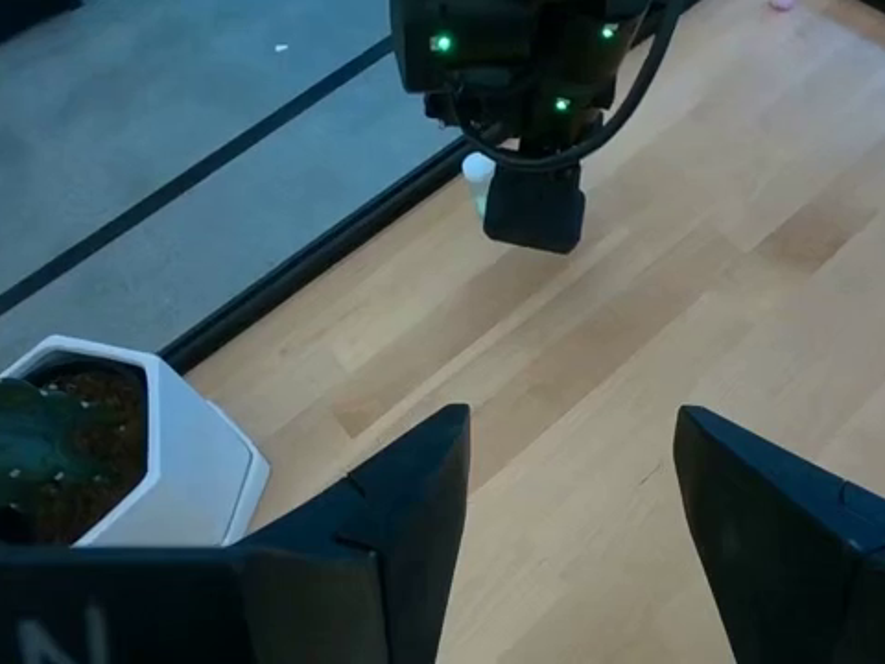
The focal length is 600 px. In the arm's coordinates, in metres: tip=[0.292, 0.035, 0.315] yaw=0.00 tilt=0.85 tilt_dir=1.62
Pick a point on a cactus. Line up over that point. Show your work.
Cactus: pixel (2, 425)
Where the gripper would land: (560, 600)
Offset right in the picture ≈ -0.272 m
Offset up in the picture ≈ 0.064 m
Picture right, in the arm's axes = (cos(yaw), sin(yaw)) = (cos(0.00), sin(0.00)) = (1.000, 0.000)
Picture up, in the arm's axes = (-sin(yaw), cos(yaw)) = (0.000, 1.000)
Move = offset right * picture right + offset up * picture up = -0.272 * (1.000, 0.000) + 0.064 * (0.000, 1.000) = (-0.272, 0.064) m
Goal = tip + move = (0.292, 0.035) + (-0.272, 0.064) = (0.020, 0.099) m
Distance to move = sqrt((-0.272)^2 + 0.064^2) = 0.279 m
Lined up already (within 0.02 m)? 0.279 >= 0.02, so no
